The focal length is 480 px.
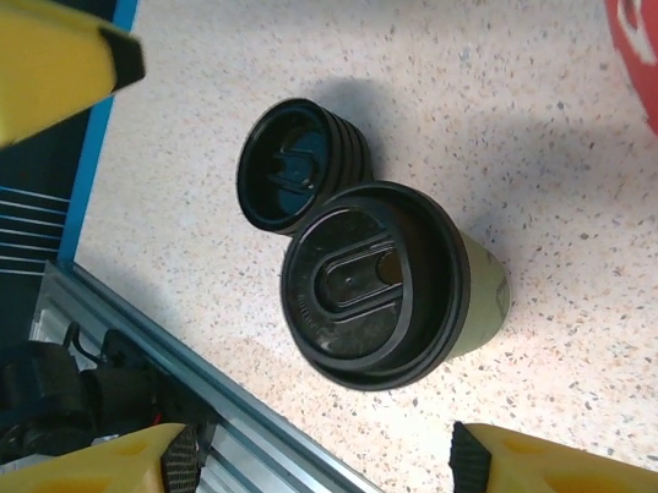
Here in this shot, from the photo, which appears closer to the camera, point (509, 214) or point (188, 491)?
point (188, 491)

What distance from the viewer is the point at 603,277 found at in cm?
24.6

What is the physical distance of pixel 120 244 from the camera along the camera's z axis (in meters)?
0.545

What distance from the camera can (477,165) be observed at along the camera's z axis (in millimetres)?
296

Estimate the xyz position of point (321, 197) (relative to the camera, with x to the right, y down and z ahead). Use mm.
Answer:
(-5, -30, 298)

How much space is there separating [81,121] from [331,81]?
0.444 meters

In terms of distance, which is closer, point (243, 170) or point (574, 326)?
point (574, 326)

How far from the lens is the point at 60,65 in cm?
12.5

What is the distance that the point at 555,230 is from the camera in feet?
0.864

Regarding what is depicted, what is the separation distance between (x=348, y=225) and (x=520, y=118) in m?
0.149

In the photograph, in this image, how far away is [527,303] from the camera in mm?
267

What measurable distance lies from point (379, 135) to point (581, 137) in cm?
13.1

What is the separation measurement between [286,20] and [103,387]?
1.167 feet

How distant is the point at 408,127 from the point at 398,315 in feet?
0.614

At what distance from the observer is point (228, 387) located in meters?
0.405

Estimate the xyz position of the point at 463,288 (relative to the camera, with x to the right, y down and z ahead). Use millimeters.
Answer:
(50, 16, 180)

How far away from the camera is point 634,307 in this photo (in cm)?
23.6

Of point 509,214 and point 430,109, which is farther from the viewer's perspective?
point 430,109

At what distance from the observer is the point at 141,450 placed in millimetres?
76

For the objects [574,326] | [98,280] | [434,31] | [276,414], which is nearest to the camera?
[574,326]

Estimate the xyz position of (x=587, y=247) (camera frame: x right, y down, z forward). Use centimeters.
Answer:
(13.5, 0.1, 25.3)

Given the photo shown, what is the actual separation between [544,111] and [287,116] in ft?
0.522

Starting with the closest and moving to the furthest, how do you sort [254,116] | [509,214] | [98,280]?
1. [509,214]
2. [254,116]
3. [98,280]
